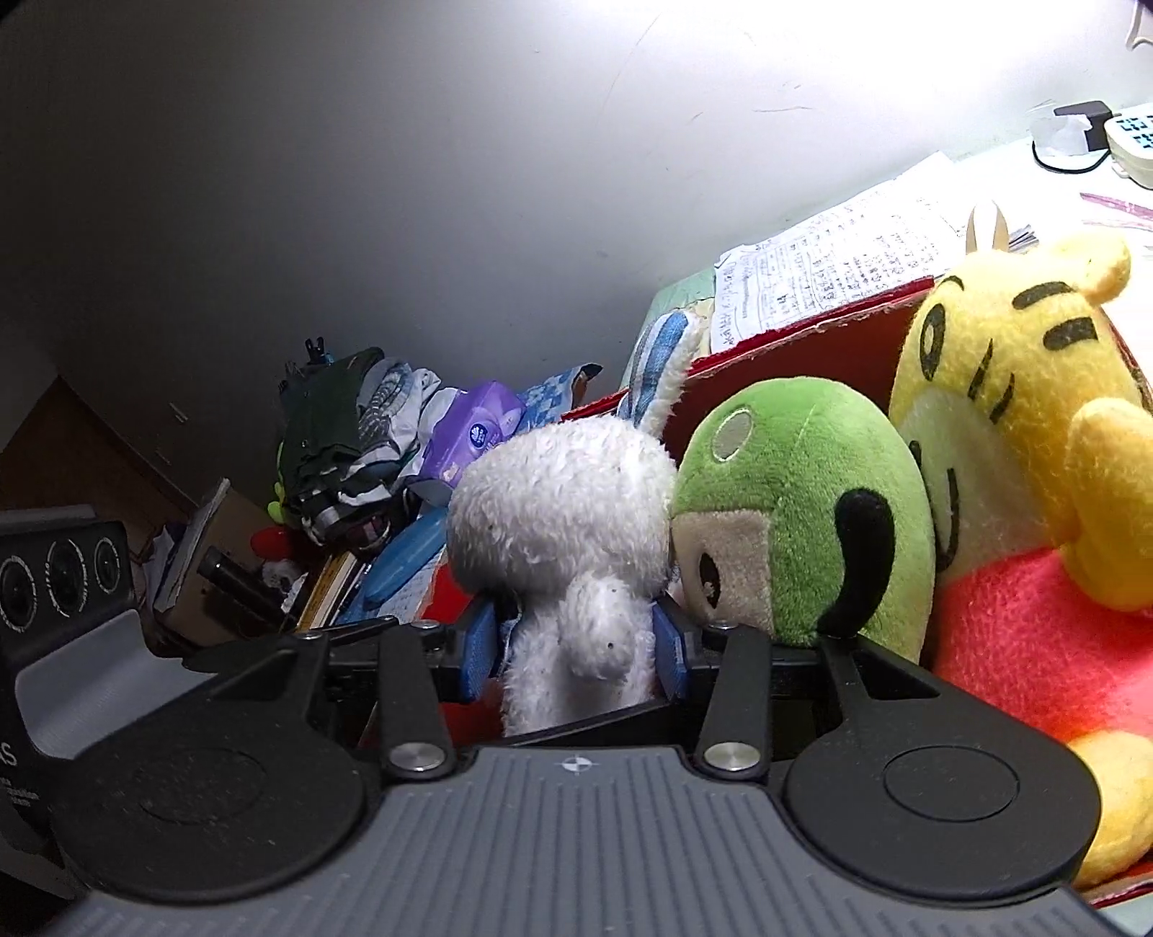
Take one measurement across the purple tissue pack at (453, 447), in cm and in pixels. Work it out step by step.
Actual size ≈ 17.1 cm
Edges: (412, 490), (510, 389)
Size in pixels = √((510 − 412)² + (490 − 389)²) = 141 px
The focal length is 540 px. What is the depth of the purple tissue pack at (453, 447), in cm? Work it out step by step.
Distance from the camera = focal length × actual size / size in pixels = 540 × 17.1 / 141 = 65.5 cm
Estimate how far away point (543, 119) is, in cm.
49.7
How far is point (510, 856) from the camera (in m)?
0.042
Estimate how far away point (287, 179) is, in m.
0.623
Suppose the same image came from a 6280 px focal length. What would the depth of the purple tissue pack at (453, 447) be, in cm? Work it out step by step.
Distance from the camera = focal length × actual size / size in pixels = 6280 × 17.1 / 141 = 761.6 cm
